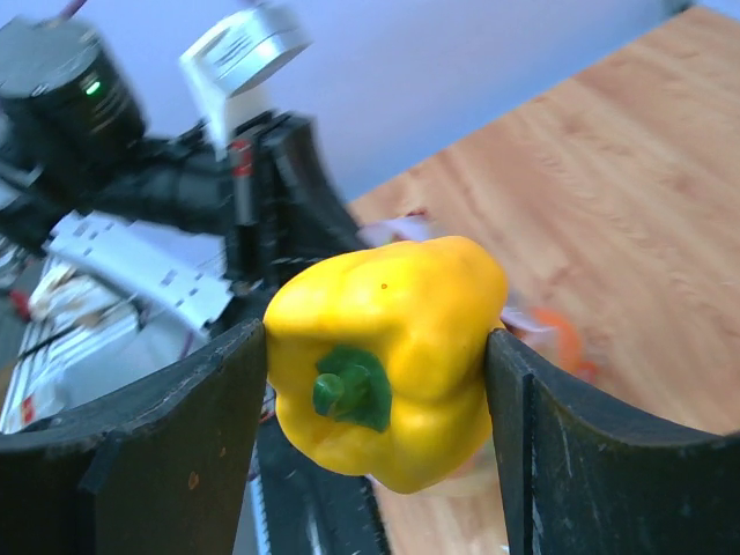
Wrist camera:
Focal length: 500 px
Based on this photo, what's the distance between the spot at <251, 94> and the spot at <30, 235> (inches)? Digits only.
14.3
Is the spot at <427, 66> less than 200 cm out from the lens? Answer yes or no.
Yes.
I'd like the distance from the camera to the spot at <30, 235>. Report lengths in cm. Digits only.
49.9
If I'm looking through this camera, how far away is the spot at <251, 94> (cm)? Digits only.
26.1
